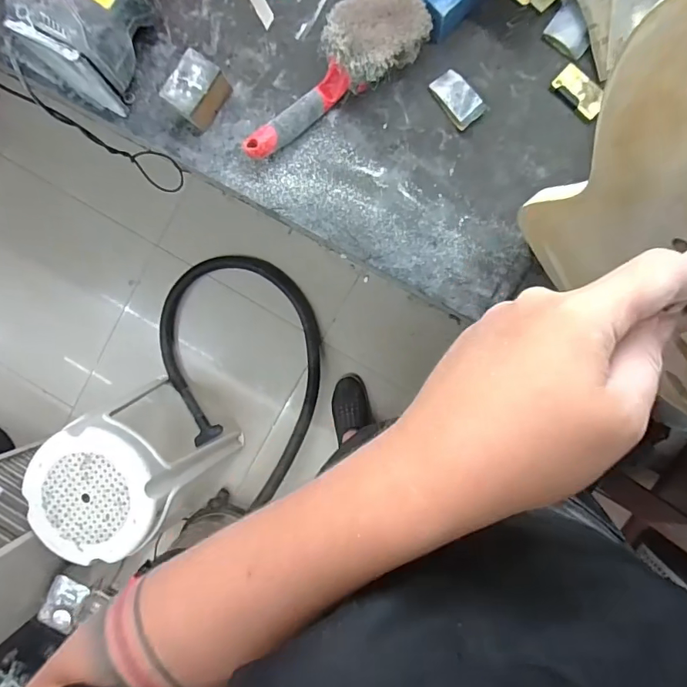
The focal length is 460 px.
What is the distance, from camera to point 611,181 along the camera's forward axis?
321 mm

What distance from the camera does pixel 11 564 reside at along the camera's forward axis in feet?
3.53

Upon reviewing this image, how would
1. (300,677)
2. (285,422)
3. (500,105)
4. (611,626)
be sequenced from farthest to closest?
(285,422) → (500,105) → (611,626) → (300,677)

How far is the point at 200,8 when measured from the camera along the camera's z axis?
2.103 ft

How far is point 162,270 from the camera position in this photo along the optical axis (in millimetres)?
1472

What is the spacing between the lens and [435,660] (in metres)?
0.20

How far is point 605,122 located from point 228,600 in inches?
13.63

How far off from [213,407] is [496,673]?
4.360 feet

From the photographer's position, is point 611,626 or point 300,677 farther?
point 611,626

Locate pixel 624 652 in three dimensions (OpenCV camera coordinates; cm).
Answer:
(12.3, 13.5, 20.1)

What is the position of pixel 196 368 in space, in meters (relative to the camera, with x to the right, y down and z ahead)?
(-0.458, 0.078, 1.435)

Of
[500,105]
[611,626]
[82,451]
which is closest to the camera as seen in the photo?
[611,626]

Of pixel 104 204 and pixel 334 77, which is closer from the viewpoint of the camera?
pixel 334 77

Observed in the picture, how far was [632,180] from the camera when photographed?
0.30m

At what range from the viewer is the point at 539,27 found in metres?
0.58

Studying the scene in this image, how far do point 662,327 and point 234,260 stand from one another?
4.367 ft

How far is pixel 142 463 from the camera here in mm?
1043

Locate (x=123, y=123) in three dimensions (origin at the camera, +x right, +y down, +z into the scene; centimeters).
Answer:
(-31.4, -31.4, 65.8)

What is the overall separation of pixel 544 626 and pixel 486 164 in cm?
54.4

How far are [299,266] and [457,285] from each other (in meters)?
0.86

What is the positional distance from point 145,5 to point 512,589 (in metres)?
0.75

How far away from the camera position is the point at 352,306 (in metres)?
1.39
